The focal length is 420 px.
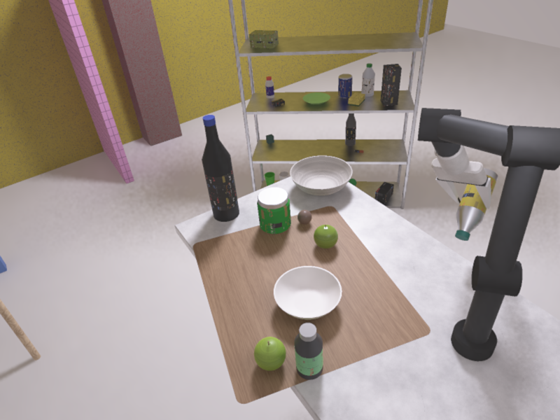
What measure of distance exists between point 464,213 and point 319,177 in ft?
1.594

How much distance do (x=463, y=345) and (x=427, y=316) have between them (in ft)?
0.353

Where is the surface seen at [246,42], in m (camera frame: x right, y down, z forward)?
(-0.176, -0.867, 2.164)

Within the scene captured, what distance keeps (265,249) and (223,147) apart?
285 mm

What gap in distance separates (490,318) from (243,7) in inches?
75.88

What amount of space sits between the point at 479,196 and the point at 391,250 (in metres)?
0.237

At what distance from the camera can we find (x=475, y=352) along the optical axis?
773mm

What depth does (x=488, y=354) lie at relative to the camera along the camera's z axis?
2.553ft

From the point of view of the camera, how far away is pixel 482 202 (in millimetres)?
945

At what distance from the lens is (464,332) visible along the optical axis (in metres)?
0.795

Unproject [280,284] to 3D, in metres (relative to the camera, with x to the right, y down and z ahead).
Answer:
(0.001, 0.167, 0.937)

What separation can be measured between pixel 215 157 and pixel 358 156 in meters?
1.427

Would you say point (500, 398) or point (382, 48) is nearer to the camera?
point (500, 398)

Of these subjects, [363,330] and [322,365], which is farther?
[363,330]

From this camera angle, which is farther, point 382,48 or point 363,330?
point 382,48

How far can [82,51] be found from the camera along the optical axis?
7.667 ft

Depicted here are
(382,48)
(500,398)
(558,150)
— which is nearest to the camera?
(558,150)

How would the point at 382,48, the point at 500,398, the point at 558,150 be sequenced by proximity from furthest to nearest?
the point at 382,48, the point at 500,398, the point at 558,150

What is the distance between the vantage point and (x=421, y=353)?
0.813 m

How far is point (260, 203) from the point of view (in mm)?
1080

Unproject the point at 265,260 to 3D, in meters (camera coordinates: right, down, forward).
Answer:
(-0.036, 0.125, 1.047)

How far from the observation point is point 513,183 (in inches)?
23.87

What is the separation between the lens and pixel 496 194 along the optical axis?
2.494 meters
